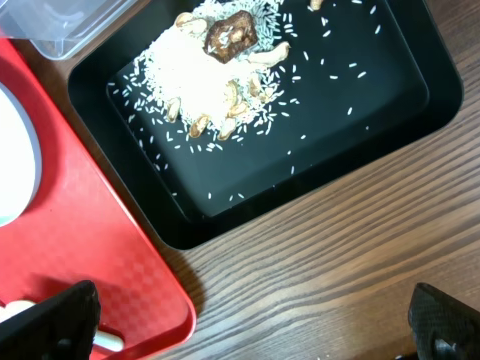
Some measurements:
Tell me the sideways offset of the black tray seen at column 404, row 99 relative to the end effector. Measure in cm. 11.9 to the right
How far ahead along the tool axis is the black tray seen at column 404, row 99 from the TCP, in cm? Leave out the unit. 19.0
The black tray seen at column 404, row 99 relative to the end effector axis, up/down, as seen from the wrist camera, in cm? 2.2 up
